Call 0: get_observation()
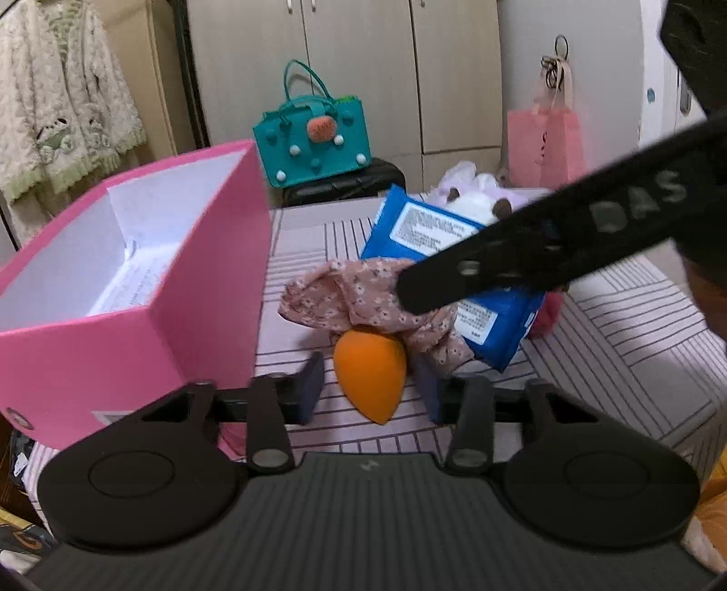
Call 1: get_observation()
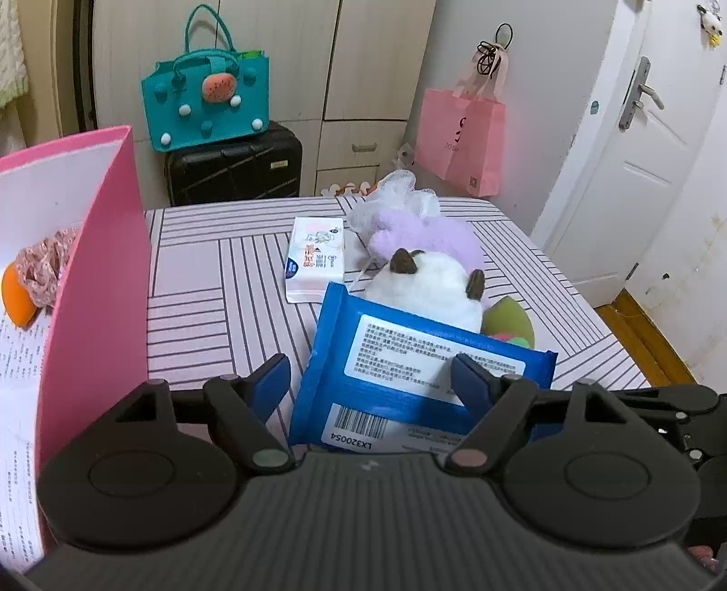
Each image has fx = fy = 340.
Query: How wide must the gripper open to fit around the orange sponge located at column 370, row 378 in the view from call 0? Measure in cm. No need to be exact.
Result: ~4 centimeters
